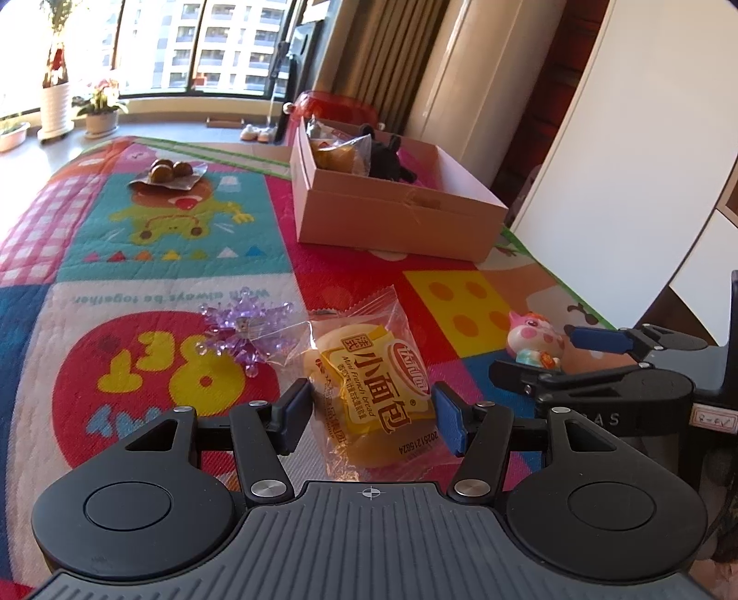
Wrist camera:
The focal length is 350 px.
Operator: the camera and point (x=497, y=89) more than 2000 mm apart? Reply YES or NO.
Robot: NO
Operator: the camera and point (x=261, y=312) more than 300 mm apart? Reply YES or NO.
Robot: NO
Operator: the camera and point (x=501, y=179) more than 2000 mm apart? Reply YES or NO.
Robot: NO
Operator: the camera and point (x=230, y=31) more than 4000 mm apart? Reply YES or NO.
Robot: NO
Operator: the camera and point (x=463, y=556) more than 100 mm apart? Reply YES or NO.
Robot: NO
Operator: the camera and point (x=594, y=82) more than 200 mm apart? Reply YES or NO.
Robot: YES
